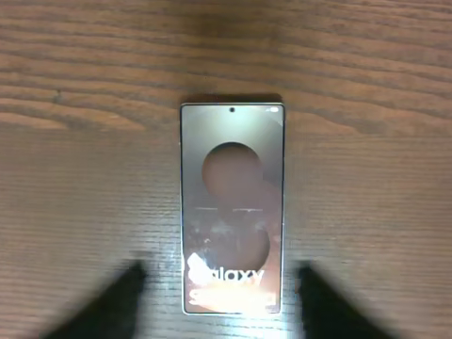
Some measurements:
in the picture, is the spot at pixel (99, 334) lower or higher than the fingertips In the picture, the spot at pixel (99, 334) appears lower than the fingertips.
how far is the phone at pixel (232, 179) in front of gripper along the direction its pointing Something like 13.1 centimeters.
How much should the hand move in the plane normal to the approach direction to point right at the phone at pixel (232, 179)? Move 0.8 centimeters to the right and 3.5 centimeters down.
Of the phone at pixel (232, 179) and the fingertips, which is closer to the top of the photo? The phone at pixel (232, 179) is nearer the top of the photo than the fingertips.
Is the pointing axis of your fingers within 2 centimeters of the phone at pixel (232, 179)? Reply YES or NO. NO
